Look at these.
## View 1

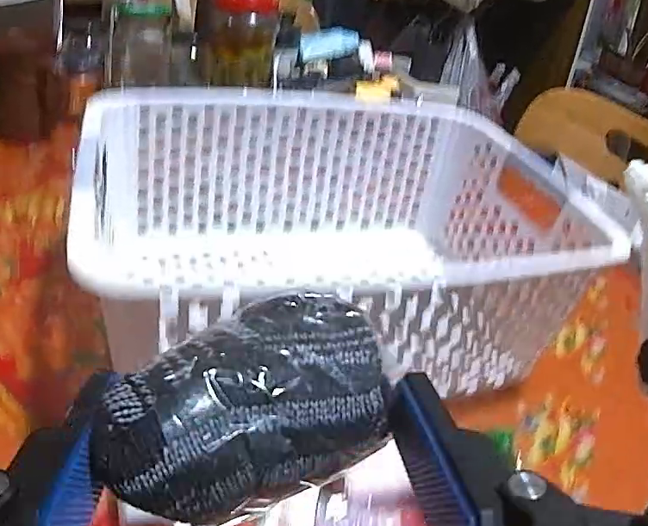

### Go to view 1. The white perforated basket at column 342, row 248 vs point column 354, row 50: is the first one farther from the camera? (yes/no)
no

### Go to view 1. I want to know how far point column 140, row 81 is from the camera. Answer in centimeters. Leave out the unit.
61.4

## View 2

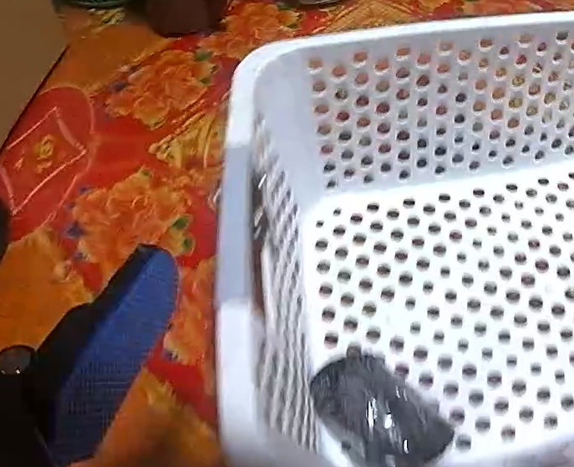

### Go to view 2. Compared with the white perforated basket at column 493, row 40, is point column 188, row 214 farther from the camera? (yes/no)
yes

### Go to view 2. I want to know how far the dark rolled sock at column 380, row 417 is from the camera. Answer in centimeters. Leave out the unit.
25.5

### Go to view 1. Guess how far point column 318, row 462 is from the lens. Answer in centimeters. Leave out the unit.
11.0

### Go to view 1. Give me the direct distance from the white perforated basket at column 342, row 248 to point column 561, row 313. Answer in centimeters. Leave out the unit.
22.4

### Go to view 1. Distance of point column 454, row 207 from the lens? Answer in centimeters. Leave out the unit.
51.3

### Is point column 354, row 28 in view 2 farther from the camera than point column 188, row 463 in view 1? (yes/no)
yes

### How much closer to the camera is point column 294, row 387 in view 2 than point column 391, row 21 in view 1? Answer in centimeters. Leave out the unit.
107.2

